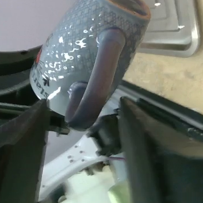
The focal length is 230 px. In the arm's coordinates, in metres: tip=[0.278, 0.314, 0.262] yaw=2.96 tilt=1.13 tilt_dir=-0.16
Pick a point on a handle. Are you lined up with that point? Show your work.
Handle: pixel (101, 66)
Going straight down, the gripper lands at: (83, 103)
Error right in the image ≈ 0.001 m
Error up in the image ≈ 0.033 m
Image right, in the arm's axes = (cos(yaw), sin(yaw)) = (cos(2.96), sin(2.96)) = (-0.984, 0.181)
Image up, in the arm's axes = (-sin(yaw), cos(yaw)) = (-0.181, -0.984)
Move = error right × image right + error up × image up = 0.001 × (-0.984, 0.181) + 0.033 × (-0.181, -0.984) = (-0.007, -0.032) m
Target = tip + move = (0.278, 0.314) + (-0.007, -0.032) = (0.271, 0.282) m
Distance to move = √((-0.007)² + (-0.032)²) = 0.033 m
Lined up (within 0.02 m)? 0.033 ≥ 0.02, so no
